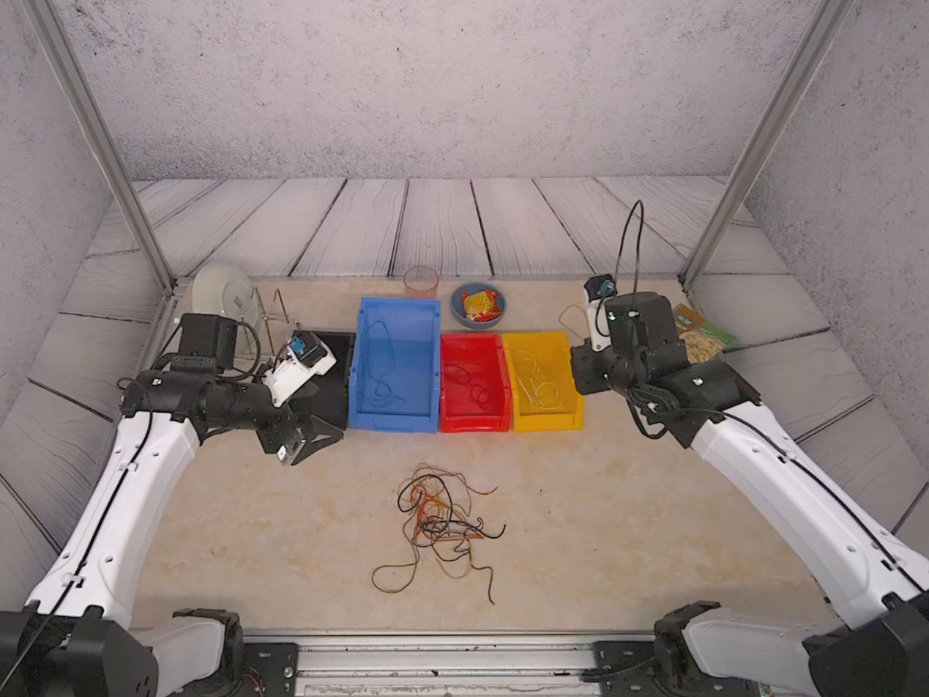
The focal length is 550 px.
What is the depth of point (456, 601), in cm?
81.2
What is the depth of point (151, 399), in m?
0.53
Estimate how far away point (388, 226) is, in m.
1.16
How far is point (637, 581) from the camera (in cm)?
82.6
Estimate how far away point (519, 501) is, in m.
0.90
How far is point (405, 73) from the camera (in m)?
0.93
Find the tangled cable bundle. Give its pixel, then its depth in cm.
(435, 502), 88.2 cm
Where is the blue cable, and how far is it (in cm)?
(391, 344), 110.9 cm
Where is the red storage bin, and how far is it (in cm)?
(474, 400), 103.1 cm
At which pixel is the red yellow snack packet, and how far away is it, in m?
(483, 306), 1.136 m
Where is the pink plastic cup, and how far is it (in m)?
(424, 284), 1.153 m
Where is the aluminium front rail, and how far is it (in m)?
(525, 674), 0.756 m
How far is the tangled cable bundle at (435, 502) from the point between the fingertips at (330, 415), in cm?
25.6
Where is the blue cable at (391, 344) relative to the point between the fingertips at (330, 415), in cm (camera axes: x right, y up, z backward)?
7.8, 7.9, -35.6
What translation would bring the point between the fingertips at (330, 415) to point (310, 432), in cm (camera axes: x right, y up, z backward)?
-1.1, -0.4, 9.8
